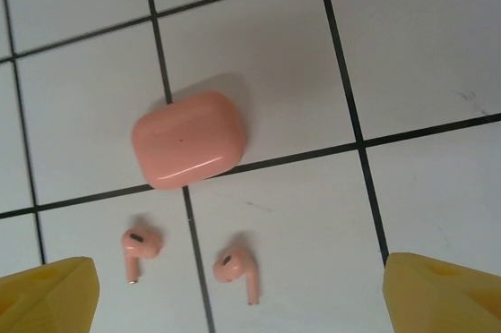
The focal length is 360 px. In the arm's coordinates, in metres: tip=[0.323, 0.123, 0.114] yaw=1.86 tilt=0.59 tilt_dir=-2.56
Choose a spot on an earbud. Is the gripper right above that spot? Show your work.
Earbud: at (235, 264)
Where the gripper would land: (275, 223)
Gap right in the picture ≈ -0.020 m
Gap up in the picture ≈ -0.020 m
Picture right, in the arm's axes = (cos(yaw), sin(yaw)) = (cos(1.86), sin(1.86)) = (-0.285, 0.958)
Picture up, in the arm's axes = (-sin(yaw), cos(yaw)) = (-0.958, -0.285)
Move = gap right × picture right + gap up × picture up = -0.020 × (-0.285, 0.958) + (-0.020) × (-0.958, -0.285) = (0.025, -0.013) m
New position = tip + move = (0.323, 0.123) + (0.025, -0.013) = (0.348, 0.110) m
Length of the move = √(0.025² + (-0.013)²) = 0.028 m
Lined up (within 0.02 m)? 0.028 ≥ 0.02, so no
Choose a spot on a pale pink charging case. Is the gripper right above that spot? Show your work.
Pale pink charging case: at (191, 140)
Where the gripper would land: (275, 223)
Gap right in the picture ≈ -0.040 m
Gap up in the picture ≈ 0.045 m
Picture right, in the arm's axes = (cos(yaw), sin(yaw)) = (cos(1.86), sin(1.86)) = (-0.285, 0.958)
Picture up, in the arm's axes = (-sin(yaw), cos(yaw)) = (-0.958, -0.285)
Move = gap right × picture right + gap up × picture up = -0.040 × (-0.285, 0.958) + 0.045 × (-0.958, -0.285) = (-0.032, -0.051) m
New position = tip + move = (0.323, 0.123) + (-0.032, -0.051) = (0.291, 0.072) m
Length of the move = √((-0.032)² + (-0.051)²) = 0.060 m
Lined up (within 0.02 m)? 0.060 ≥ 0.02, so no
